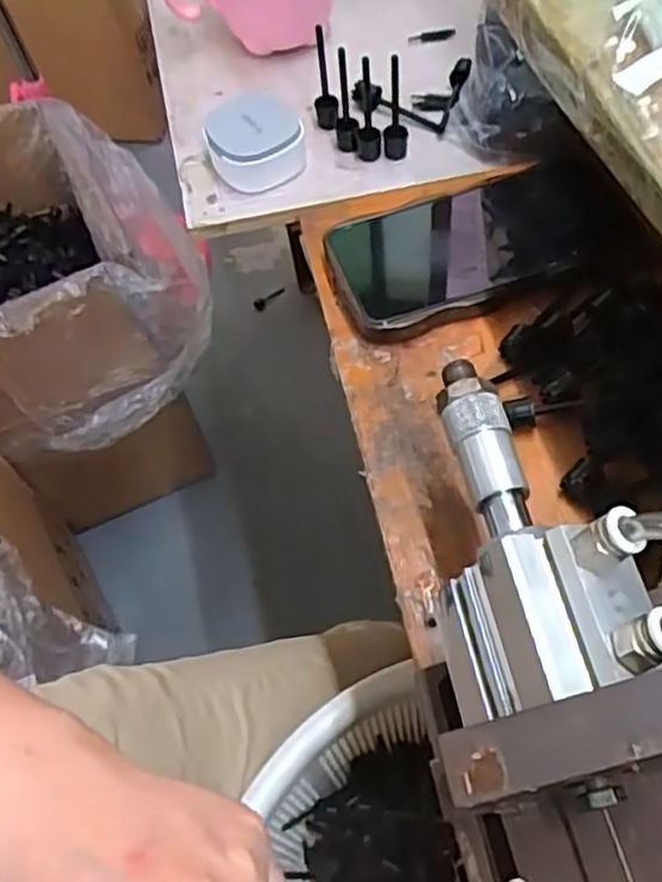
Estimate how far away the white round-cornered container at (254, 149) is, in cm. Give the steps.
Endpoints: (204, 139), (303, 139)
Actual size: about 6.0 cm
Apparent size = 303 - 204 = 99 px
Focal length: about 760 px
Distance from the camera = focal length * actual size / apparent size = 760 * 6.0 / 99 = 46.1 cm
